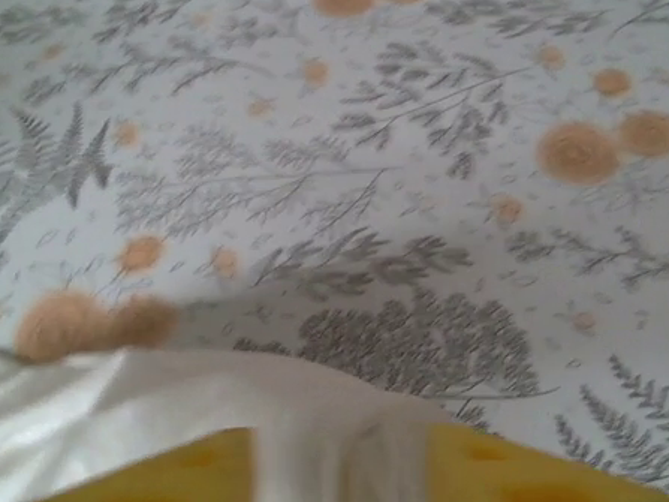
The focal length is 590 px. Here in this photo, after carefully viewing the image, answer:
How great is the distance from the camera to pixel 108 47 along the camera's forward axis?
37.4 centimetres

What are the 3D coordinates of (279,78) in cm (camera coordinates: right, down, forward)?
(-3.3, -10.4, 34.9)

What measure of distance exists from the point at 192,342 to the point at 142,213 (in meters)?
0.08

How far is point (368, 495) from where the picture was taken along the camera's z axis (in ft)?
0.65

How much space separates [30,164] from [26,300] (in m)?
0.09

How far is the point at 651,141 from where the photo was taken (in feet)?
1.01

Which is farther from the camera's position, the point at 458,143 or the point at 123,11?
the point at 123,11

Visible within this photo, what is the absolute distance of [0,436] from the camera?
230 mm

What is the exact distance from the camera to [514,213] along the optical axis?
29.5 cm

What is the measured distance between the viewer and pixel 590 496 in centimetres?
6.9

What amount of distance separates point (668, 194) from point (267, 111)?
0.719 feet

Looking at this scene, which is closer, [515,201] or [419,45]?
[515,201]

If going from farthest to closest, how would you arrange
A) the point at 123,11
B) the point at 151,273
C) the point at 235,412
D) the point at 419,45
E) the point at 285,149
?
the point at 123,11 > the point at 419,45 > the point at 285,149 > the point at 151,273 > the point at 235,412

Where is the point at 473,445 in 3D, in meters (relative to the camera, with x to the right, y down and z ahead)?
(0.020, 0.027, 0.083)

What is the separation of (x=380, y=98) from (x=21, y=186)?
212mm

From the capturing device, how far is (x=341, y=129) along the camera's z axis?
0.33 meters

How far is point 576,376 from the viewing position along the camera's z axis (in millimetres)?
257

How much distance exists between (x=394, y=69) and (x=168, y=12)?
0.16 metres

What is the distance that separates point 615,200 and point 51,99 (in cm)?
33.1

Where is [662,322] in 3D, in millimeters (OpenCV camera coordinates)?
(149, 32, 264)

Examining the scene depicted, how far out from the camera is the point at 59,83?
1.190 ft

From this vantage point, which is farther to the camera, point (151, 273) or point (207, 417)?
point (151, 273)

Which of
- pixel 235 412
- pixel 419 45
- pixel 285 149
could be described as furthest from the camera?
pixel 419 45
